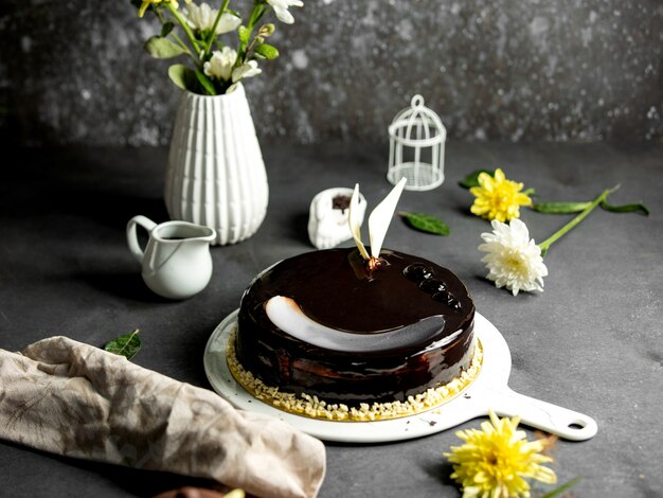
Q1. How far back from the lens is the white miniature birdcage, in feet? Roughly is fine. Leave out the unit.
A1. 5

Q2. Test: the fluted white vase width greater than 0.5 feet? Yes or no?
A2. No

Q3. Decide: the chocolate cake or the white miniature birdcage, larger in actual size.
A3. chocolate cake

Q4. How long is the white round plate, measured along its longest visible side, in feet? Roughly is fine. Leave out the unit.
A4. 1

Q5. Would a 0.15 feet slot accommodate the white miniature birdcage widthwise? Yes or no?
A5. No

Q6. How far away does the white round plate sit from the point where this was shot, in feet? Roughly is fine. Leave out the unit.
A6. 4

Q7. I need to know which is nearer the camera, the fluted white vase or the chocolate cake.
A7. chocolate cake

